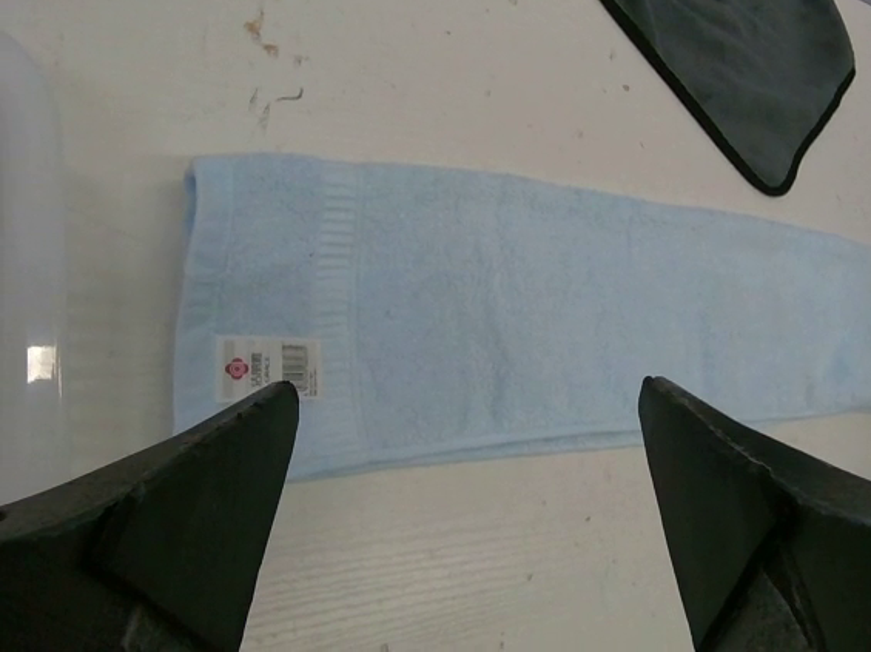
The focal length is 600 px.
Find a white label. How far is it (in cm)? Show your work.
Pixel: (252, 362)
Endpoints: (216, 369), (319, 369)
Apparent size = 319 - 216 = 103 px
True size ≈ 4.7 cm
Depth = focal length × true size / apparent size = 600 × 4.7 / 103 = 27.4 cm
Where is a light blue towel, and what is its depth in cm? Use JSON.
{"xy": [490, 313], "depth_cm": 35.4}
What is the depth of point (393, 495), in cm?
30.3
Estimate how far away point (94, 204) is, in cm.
26.4
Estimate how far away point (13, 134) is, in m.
0.254
